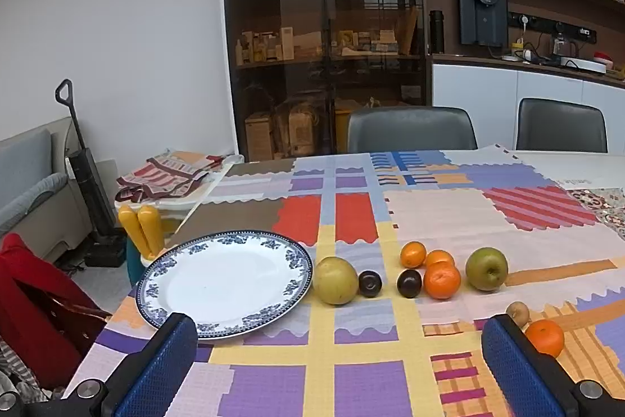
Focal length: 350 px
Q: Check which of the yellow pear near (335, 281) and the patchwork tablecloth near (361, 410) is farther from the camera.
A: yellow pear
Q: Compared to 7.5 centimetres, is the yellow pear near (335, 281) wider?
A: Nope
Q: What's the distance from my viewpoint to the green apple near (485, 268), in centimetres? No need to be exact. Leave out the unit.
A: 34
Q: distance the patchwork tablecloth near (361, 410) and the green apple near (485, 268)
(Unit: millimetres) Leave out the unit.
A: 198
